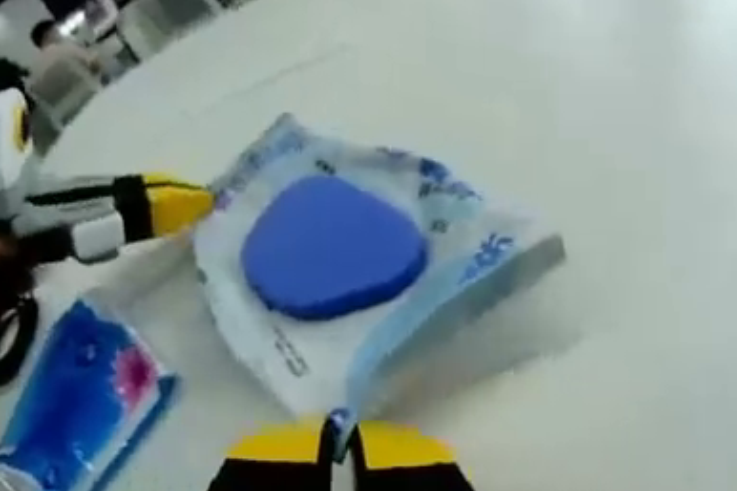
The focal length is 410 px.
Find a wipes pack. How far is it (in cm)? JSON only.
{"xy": [327, 365], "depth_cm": 14.6}
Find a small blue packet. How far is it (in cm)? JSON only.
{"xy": [98, 390], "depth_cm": 18.7}
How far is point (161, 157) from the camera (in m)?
0.381
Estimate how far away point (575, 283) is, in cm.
14.1
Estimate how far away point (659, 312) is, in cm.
11.7
